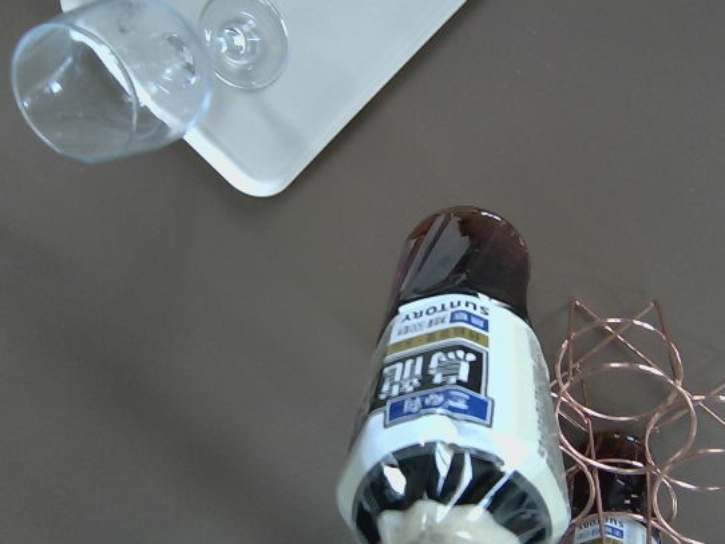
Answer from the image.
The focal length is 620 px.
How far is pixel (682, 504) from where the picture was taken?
~54.9cm
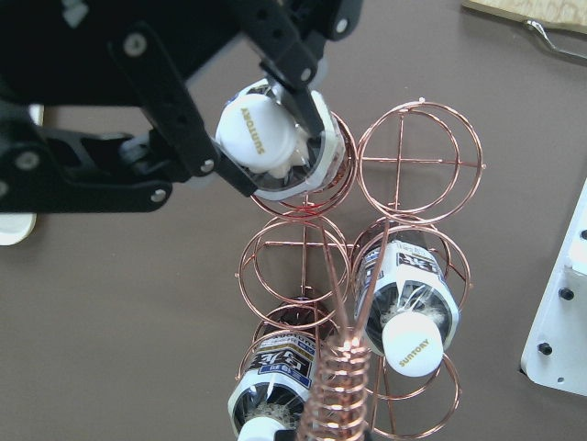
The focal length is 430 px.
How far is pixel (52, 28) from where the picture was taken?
~8.2cm
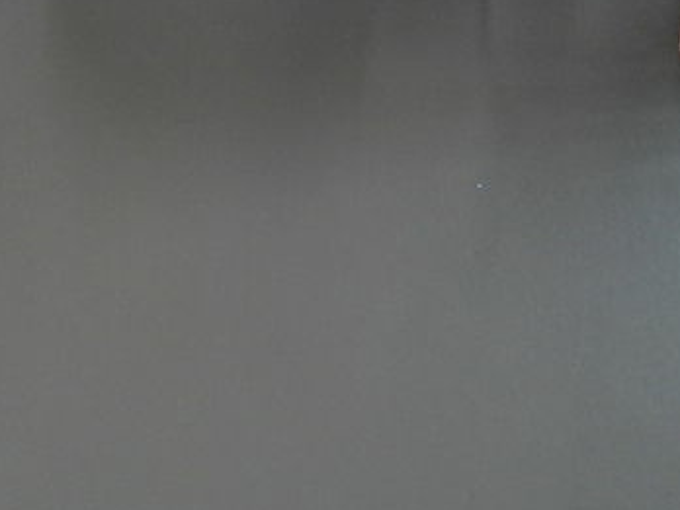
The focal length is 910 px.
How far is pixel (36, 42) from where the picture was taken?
~36.8cm
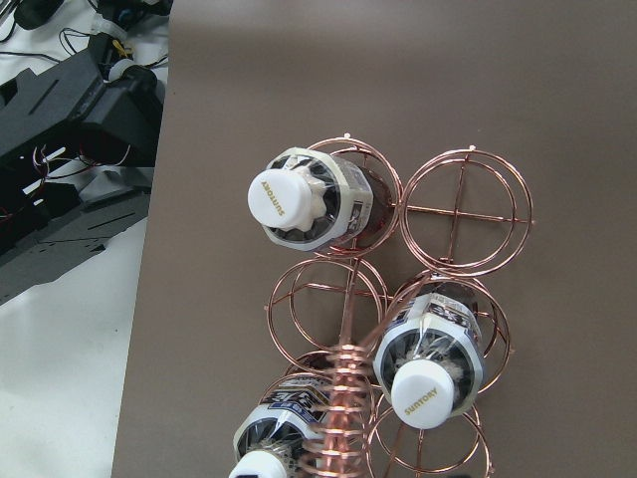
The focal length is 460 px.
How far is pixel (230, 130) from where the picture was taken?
~46.7cm
